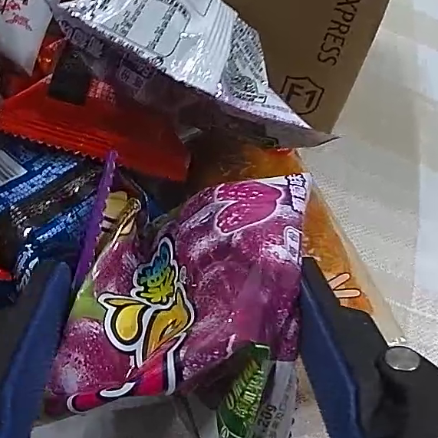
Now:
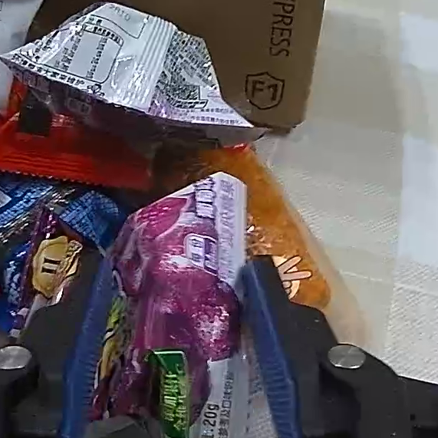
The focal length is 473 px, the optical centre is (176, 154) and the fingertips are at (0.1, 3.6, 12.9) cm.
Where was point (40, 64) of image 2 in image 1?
[95, 24]
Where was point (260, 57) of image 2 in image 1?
[306, 61]
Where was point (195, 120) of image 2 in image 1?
[259, 114]
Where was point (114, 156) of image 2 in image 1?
[153, 140]
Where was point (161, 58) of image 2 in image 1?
[227, 42]
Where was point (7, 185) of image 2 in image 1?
[22, 155]
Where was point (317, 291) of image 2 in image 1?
[366, 304]
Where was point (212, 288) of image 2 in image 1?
[295, 286]
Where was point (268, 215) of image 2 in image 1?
[315, 225]
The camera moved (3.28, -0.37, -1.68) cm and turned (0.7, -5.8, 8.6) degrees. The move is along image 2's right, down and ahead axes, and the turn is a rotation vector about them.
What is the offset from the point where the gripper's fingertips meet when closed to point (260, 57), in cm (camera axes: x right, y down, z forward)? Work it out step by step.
Same point in image 1: (306, 61)
Lens distortion: small
Corrected for the turn = (306, 61) rotated by (-0.7, 5.8, -8.6) degrees = (343, 41)
Disparity in x = 343 - 260 = 83 px
Pixels from centre = 343 - 176 = 167 px
Depth = (focal length * move right - pixels from centre * move ahead) / disparity = (473 * 3.28 - 167 * (-1.68)) / 83 = (1551.44 - (-280.56)) / 83 = 1832 / 83 = 22.1 cm
Right of the camera = (x - centre x) * depth / focal length = (260 - 176) * 22.1 / 473 = 3.9 cm
Down from the camera = (y - centre y) * depth / focal length = (57 - 154) * 22.1 / 473 = -4.5 cm
Offset = (right, down, depth) - fingertips = (3.9, -4.5, 22.1) - (0.1, 3.6, 12.9) = (3.8, -8.1, 9.2) cm
Would the fingertips close on that exact spot? no
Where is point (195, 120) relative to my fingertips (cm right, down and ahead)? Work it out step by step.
Same point in image 1: (259, 114)
Lens distortion: small
Corrected for the turn = (259, 114) rotated by (-0.7, 5.8, -8.6) degrees = (302, 103)
Disparity in x = 302 - 195 = 107 px
Pixels from centre = 302 - 176 = 126 px
Depth = (focal length * move right - pixels from centre * move ahead) / disparity = (473 * 3.28 - 126 * (-1.68)) / 107 = (1551.44 - (-211.68)) / 107 = 1763.12 / 107 = 16.5 cm
Right of the camera = (x - centre x) * depth / focal length = (195 - 176) * 16.5 / 473 = 0.7 cm
Down from the camera = (y - centre y) * depth / focal length = (120 - 154) * 16.5 / 473 = -1.2 cm
Offset = (right, down, depth) - fingertips = (0.7, -1.2, 16.5) - (0.1, 3.6, 12.9) = (0.6, -4.8, 3.6) cm
Would the fingertips close on that exact spot? no
